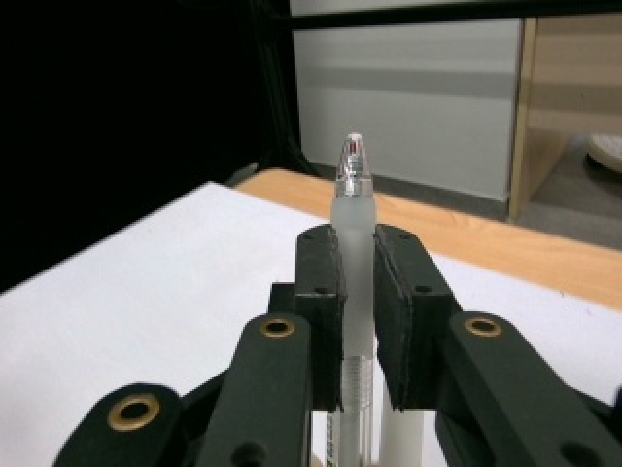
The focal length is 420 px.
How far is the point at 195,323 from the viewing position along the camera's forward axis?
1.050 ft

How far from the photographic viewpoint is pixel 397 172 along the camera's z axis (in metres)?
1.591

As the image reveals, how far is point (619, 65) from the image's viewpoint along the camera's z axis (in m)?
1.044

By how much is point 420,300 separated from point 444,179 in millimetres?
1509

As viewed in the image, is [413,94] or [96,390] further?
[413,94]

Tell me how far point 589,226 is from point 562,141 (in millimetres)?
491

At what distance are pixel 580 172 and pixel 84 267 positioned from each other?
174.8 centimetres

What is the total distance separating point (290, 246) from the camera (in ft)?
1.277

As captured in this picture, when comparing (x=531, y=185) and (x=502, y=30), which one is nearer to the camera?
(x=502, y=30)

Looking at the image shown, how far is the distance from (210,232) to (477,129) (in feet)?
3.739

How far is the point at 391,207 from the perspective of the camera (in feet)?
1.495

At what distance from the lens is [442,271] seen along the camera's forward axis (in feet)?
1.066

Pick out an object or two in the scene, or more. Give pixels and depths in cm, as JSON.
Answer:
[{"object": "pen", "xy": [352, 234], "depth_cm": 9.0}]

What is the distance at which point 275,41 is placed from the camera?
46.01 inches

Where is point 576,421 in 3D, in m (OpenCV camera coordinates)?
(0.030, 0.022, 0.048)

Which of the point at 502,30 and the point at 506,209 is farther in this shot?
the point at 506,209

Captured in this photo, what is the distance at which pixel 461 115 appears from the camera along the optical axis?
1335 mm

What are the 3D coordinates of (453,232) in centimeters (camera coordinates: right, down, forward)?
(13.6, -0.1, 39.9)
